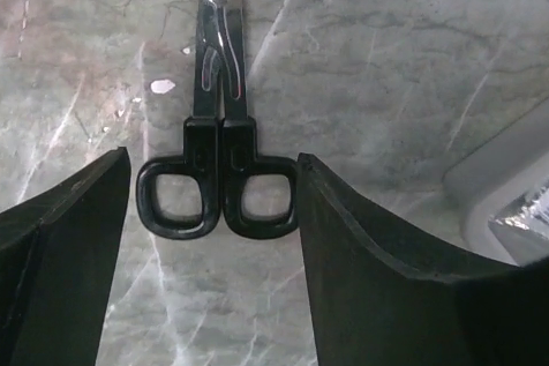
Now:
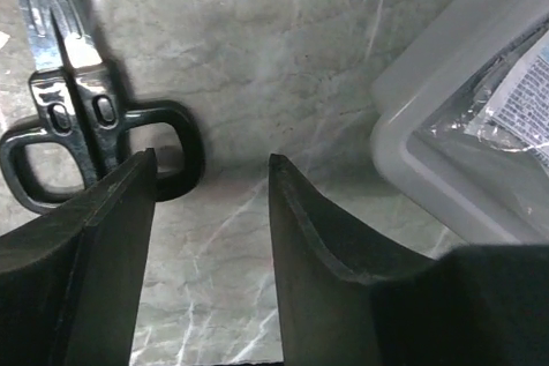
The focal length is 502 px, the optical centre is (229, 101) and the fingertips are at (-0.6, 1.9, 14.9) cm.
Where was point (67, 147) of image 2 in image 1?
[198, 181]
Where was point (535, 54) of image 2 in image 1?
out of view
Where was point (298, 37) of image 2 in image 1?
[398, 126]
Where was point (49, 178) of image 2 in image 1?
[168, 205]
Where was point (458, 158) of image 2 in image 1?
[508, 243]
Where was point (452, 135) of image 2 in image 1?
[509, 224]
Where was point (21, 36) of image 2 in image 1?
[185, 87]
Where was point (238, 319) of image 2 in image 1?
[291, 355]
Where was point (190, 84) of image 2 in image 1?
[308, 148]
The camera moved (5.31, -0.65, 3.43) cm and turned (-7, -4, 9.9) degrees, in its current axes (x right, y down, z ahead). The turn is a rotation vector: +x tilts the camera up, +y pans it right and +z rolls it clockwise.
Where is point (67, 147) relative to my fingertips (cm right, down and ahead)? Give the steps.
Match in image 1: (198, 181)
Lens distortion: small
With the camera's turn undone = (198, 181) rotated by (7, 4, -9.9) degrees = (242, 120)
Shift in x = 242 − 67 = 175 px
Pixels from centre = 242 − 229 = 13 px
Depth = (focal length × move right − pixels from centre × move ahead) / shift = (502 × 5.31 − 13 × 3.43) / 175 = (2665.62 − 44.59) / 175 = 2621.03 / 175 = 15.0 cm
Right of the camera = (x − centre x) × depth / focal length = (67 − 229) × 15.0 / 502 = -4.8 cm
Down from the camera = (y − centre y) × depth / focal length = (147 − 101) × 15.0 / 502 = 1.4 cm
Offset = (right, down, depth) − fingertips = (-4.8, 1.4, 15.0) − (-0.6, 1.9, 14.9) = (-4.2, -0.5, 0.1) cm
Between the fingers? maybe
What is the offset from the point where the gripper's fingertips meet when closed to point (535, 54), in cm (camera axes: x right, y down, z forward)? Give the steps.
Match in image 1: out of view, so can't triangulate
Depth by eye ≈ 13.0 cm
Right of the camera = (x − centre x) × depth / focal length = (535 − 229) × 13.0 / 502 = 7.9 cm
Down from the camera = (y − centre y) × depth / focal length = (54 − 101) × 13.0 / 502 = -1.2 cm
Offset = (right, down, depth) − fingertips = (7.9, -1.2, 13.0) − (-0.6, 1.9, 14.9) = (8.5, -3.1, -1.9) cm
Between the fingers? no
